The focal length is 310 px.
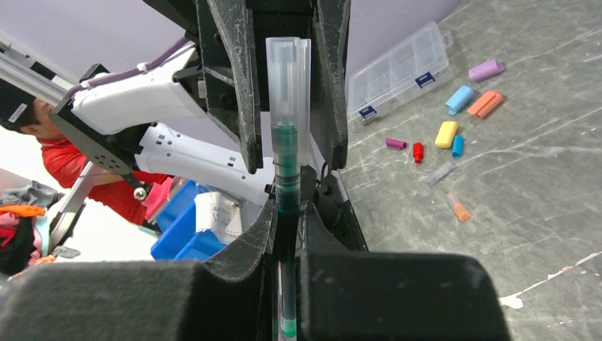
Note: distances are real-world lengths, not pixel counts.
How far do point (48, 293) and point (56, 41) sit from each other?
0.806 m

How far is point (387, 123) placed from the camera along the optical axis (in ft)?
1.915

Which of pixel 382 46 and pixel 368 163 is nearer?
pixel 368 163

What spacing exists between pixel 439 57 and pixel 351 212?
29.8 cm

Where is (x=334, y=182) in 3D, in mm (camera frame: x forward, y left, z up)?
(599, -53, -27)

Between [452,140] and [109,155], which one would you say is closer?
[109,155]

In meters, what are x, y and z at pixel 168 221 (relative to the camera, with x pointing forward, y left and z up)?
(0.943, 0.424, -0.160)

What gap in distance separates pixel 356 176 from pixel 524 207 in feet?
0.903

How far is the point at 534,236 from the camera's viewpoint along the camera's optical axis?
0.320 m

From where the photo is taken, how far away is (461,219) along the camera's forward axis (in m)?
0.384

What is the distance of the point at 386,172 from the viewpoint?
20.46 inches

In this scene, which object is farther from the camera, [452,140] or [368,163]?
[368,163]

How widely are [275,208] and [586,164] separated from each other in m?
0.364

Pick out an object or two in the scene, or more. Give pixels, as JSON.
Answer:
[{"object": "clear cap", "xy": [287, 79]}]

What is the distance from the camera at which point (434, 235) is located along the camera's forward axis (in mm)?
401

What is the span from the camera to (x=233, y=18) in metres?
0.121

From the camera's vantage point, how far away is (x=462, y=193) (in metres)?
0.403

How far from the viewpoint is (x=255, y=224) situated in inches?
4.16
